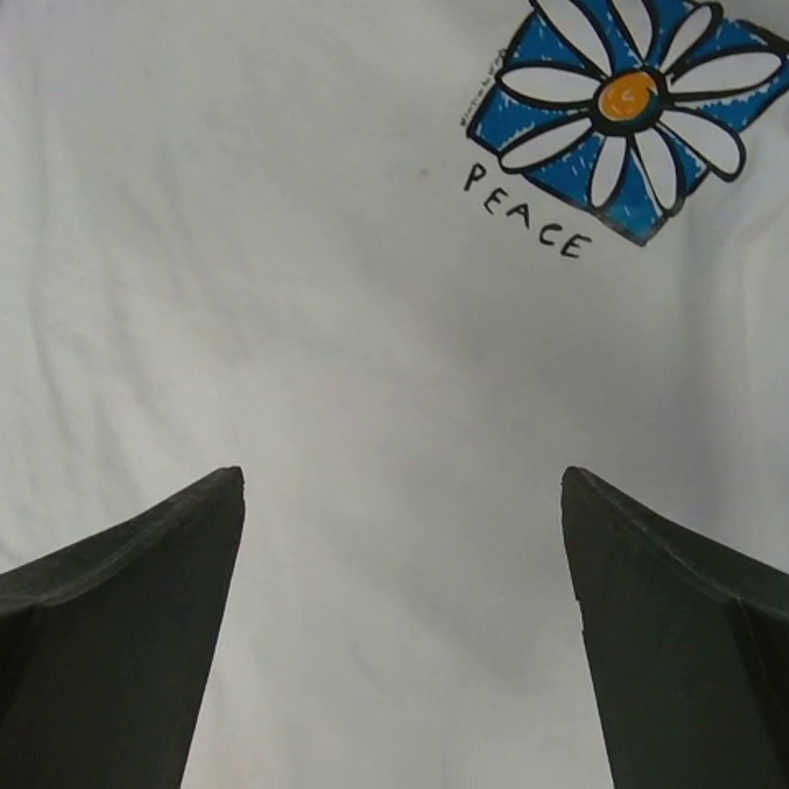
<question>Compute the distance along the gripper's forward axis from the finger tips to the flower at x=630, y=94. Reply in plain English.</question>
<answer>Around 13.5 centimetres to go.</answer>
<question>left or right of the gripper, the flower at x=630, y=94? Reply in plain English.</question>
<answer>Going by the photo, right.</answer>
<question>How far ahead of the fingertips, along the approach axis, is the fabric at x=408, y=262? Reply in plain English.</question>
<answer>About 12.2 centimetres along the axis.</answer>
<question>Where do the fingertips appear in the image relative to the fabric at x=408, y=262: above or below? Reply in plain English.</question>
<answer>The fingertips appear below the fabric at x=408, y=262 in the image.</answer>
